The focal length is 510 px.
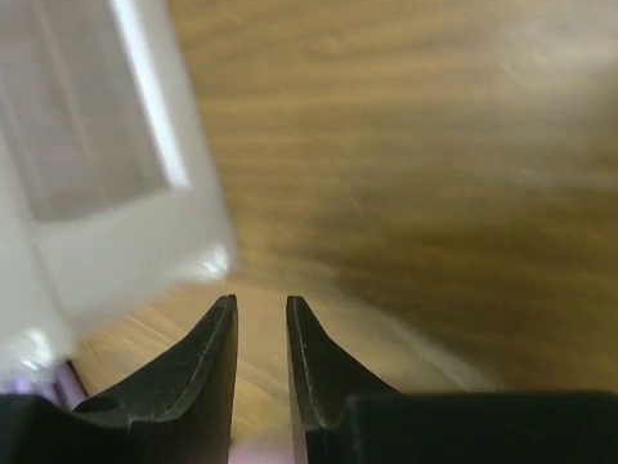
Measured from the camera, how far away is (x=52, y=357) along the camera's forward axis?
137 mm

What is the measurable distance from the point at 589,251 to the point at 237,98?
0.105 m

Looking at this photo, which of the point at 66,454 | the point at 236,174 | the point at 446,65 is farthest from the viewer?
the point at 236,174

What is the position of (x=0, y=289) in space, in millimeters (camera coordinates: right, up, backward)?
(-81, -15, -128)

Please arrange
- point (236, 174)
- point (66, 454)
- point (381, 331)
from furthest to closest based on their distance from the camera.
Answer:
point (236, 174), point (381, 331), point (66, 454)

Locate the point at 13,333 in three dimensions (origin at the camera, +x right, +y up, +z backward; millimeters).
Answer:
(-79, -27, -130)

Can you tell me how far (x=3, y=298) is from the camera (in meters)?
0.128

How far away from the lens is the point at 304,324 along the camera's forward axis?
11.6 cm

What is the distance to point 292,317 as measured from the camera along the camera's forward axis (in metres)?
0.123

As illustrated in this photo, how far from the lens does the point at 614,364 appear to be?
10.6 cm

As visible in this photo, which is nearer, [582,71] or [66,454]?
[66,454]

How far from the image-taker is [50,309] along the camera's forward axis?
0.136m

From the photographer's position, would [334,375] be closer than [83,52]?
Yes

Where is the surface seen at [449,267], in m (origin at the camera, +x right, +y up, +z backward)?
(0.034, -0.009, -0.125)

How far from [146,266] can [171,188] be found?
0.027m

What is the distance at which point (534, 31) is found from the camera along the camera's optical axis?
95 mm

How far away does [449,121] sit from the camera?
0.112 meters

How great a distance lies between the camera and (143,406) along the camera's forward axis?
71mm

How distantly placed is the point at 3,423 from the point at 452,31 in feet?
0.339

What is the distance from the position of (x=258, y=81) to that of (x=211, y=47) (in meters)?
0.022

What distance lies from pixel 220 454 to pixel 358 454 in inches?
3.00

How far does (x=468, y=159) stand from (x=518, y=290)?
0.032 meters

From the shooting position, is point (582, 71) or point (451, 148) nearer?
point (582, 71)
